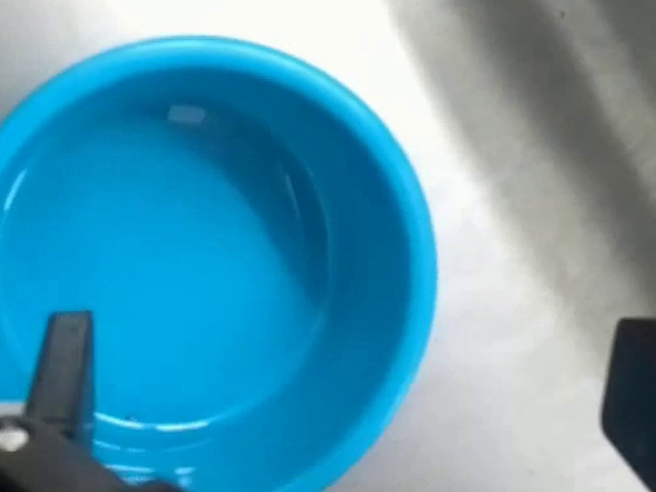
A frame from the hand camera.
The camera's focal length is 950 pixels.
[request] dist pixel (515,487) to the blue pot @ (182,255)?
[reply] 4.9 inches
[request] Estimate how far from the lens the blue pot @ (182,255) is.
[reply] 9.6 inches
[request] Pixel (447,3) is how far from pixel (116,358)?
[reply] 5.1 inches
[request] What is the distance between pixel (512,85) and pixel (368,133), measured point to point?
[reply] 2.6 inches
